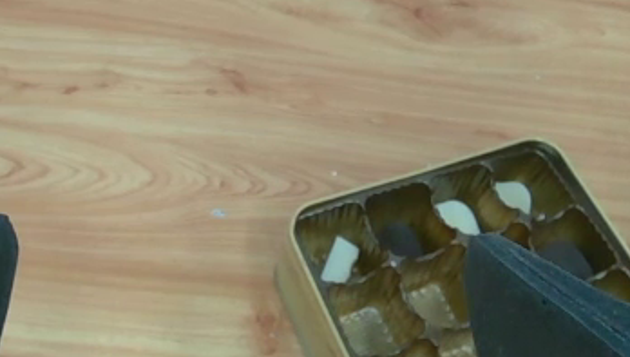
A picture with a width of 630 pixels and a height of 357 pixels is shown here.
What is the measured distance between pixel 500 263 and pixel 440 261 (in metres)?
0.337

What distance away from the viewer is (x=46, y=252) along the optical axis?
1.507 ft

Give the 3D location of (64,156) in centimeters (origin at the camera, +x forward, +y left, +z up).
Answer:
(49.5, 16.3, 1.4)

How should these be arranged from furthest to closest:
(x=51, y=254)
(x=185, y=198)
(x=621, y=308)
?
(x=185, y=198) → (x=51, y=254) → (x=621, y=308)

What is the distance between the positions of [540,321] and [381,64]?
47.4 cm

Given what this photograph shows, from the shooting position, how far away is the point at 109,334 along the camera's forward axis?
17.36 inches

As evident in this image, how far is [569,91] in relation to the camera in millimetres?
591

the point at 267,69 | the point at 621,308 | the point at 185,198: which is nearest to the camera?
the point at 621,308

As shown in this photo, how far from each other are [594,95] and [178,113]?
0.306 m

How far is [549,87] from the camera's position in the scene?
591mm

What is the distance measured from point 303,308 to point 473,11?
0.301 m

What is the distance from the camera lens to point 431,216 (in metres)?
0.476

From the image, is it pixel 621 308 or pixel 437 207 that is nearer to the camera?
pixel 621 308

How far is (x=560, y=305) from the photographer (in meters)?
0.108

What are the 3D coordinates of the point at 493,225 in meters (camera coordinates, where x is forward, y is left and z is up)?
(0.492, -0.107, -0.028)

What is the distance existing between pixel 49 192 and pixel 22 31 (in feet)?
0.450

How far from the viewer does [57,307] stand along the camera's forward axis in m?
0.444

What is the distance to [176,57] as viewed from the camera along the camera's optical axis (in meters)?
0.551

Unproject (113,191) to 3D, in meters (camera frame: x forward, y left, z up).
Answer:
(0.488, 0.129, -0.008)

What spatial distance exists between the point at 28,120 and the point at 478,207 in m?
0.296

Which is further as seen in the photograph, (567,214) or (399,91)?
(399,91)

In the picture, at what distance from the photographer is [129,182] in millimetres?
493

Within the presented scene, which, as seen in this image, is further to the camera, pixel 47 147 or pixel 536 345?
pixel 47 147
